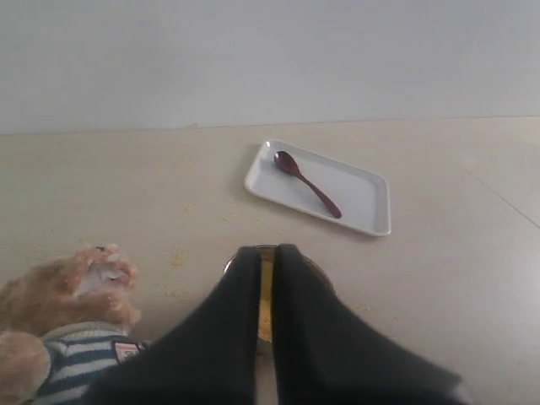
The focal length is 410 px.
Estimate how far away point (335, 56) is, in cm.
88.5
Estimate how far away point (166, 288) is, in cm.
52.1
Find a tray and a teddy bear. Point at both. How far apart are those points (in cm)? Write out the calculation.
Tray: pixel (360, 193), depth ≈ 79.5 cm
Teddy bear: pixel (68, 314), depth ≈ 36.9 cm
Difference across the image ≈ 36.5 cm
Depth difference = 79.5 - 36.9 = 42.6 cm
Total distance = √(difference across the image² + depth difference²) = √(36.5² + 42.6²) = 56.1 cm
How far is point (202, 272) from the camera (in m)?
0.55
